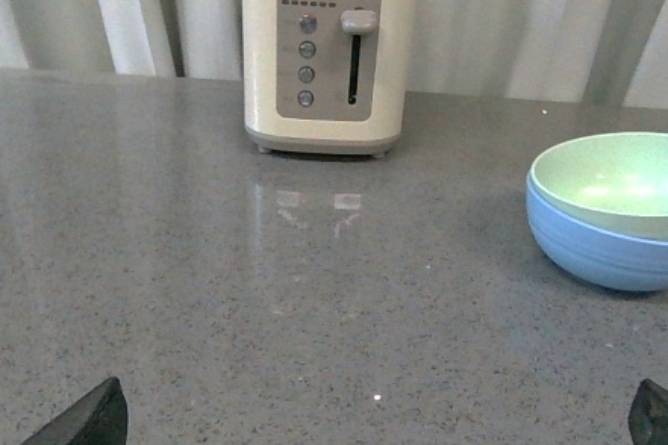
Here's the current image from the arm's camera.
**Question:** Distance from the end of the fingers to the blue bowl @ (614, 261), please.
(A) 0.318 m
(B) 0.186 m
(C) 0.109 m
**Answer:** (A) 0.318 m

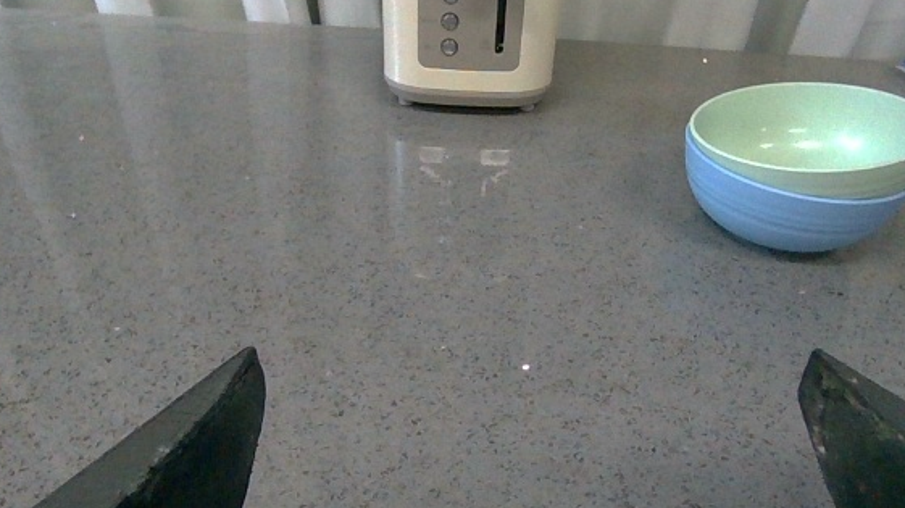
**Question:** Distance from the end of the fingers to the blue bowl @ (773, 218), please.
(A) 0.545 m
(B) 0.315 m
**Answer:** (B) 0.315 m

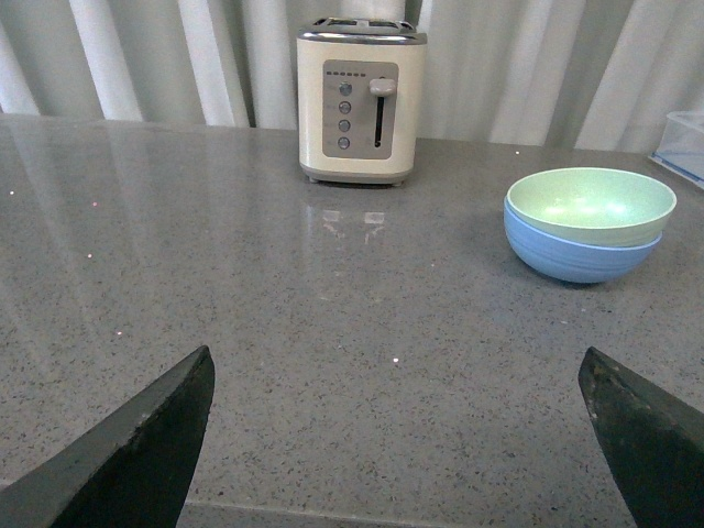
**Question:** Distance from the end of the fingers to the green bowl @ (612, 208), please.
(A) 0.421 m
(B) 1.699 m
(C) 0.846 m
**Answer:** (A) 0.421 m

